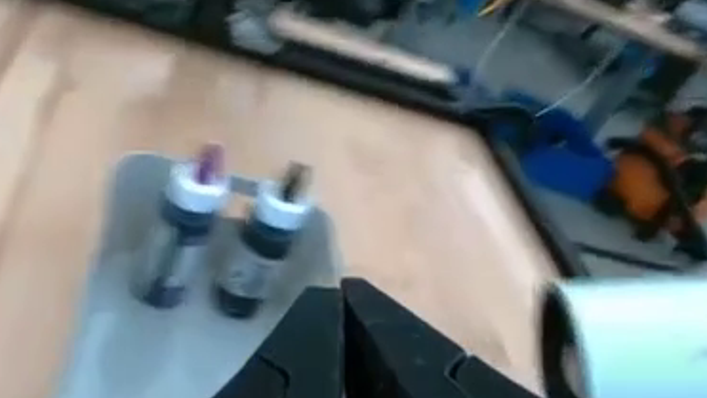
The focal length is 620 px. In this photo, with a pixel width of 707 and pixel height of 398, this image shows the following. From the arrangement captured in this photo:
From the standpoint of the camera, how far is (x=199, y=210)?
0.338 meters

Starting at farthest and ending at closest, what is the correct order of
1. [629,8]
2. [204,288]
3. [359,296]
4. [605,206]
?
1. [605,206]
2. [629,8]
3. [204,288]
4. [359,296]

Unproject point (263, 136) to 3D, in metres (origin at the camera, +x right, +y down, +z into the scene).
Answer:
(-0.088, -0.061, 0.597)

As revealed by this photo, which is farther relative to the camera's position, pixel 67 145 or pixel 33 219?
pixel 67 145

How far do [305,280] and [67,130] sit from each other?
9.57 inches

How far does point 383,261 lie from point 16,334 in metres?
0.291

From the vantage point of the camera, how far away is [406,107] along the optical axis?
0.792 metres

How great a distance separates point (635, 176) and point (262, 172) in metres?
2.704

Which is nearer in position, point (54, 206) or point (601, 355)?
point (601, 355)

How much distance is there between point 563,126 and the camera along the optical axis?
117.61 inches

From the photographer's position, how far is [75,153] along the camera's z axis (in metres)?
0.457

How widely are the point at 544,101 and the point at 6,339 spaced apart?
3.356 m

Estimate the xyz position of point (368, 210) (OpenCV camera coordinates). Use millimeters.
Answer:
(12, 10, 573)

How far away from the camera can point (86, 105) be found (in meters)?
0.511

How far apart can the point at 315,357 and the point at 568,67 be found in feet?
14.299

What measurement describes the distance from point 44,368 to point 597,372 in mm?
292

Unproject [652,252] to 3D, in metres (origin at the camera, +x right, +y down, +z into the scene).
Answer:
(1.288, 0.232, 2.870)

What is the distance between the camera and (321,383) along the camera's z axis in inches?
2.70

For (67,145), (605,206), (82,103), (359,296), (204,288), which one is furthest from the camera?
(605,206)

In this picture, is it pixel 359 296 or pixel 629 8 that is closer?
pixel 359 296

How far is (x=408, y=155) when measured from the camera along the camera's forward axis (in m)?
0.694

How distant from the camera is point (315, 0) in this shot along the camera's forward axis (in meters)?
0.459

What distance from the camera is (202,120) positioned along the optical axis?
1.874 feet
